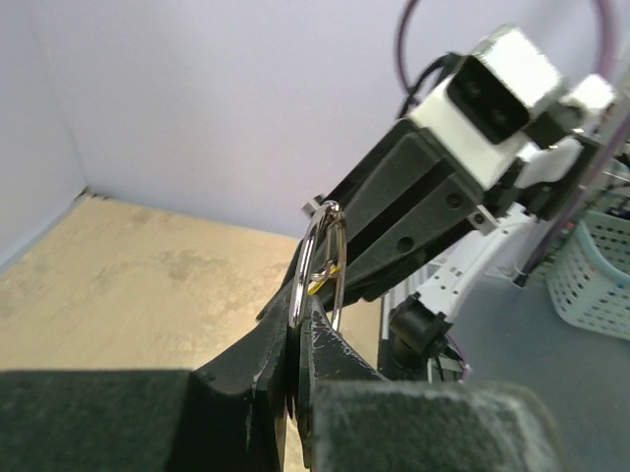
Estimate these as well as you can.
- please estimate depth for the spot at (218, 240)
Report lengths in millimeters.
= 841
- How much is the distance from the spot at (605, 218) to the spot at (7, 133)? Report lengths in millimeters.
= 1151
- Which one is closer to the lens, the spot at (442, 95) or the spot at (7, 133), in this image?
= spot at (442, 95)
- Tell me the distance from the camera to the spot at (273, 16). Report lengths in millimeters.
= 631
